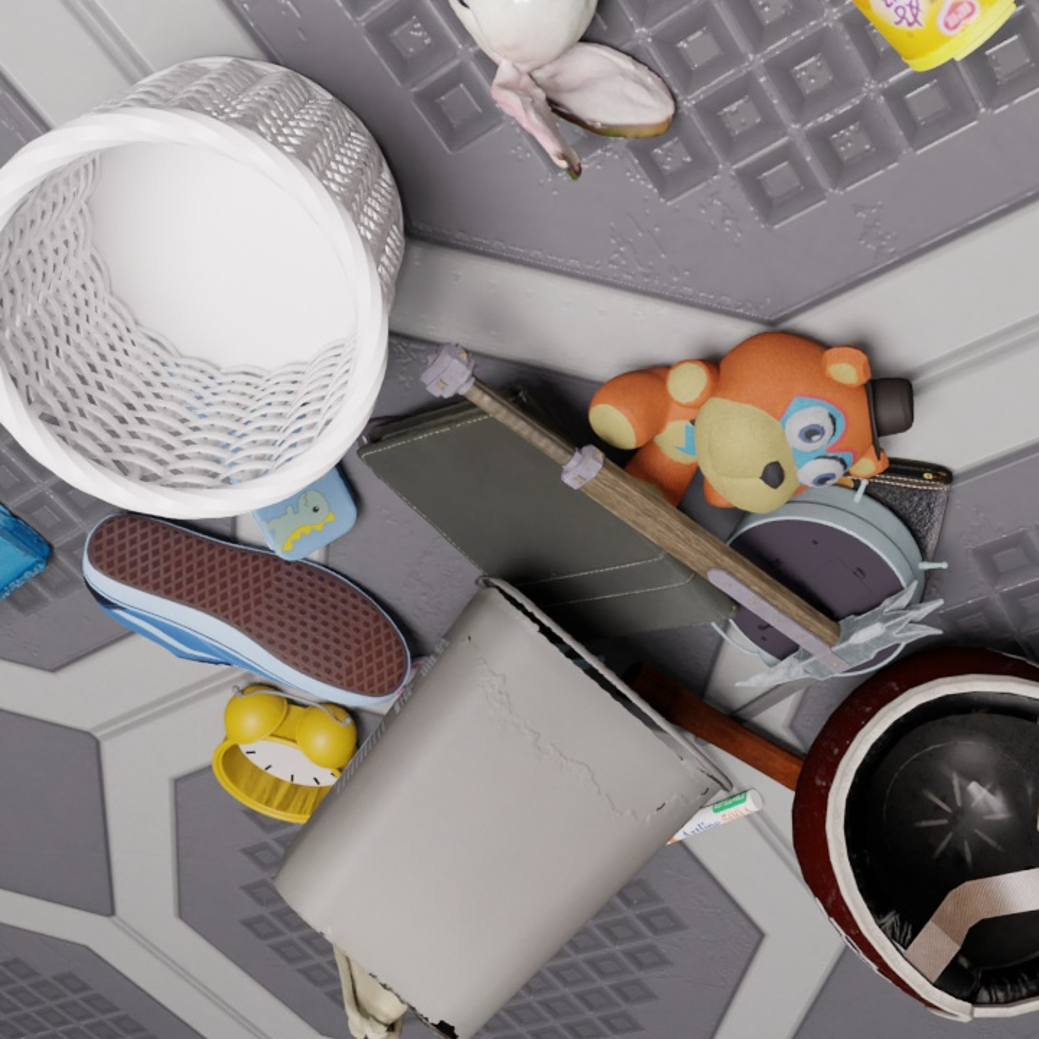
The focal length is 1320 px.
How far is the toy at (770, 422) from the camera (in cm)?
75.2
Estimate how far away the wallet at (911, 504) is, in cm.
82.9
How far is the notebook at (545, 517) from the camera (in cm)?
82.9
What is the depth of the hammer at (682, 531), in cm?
74.3
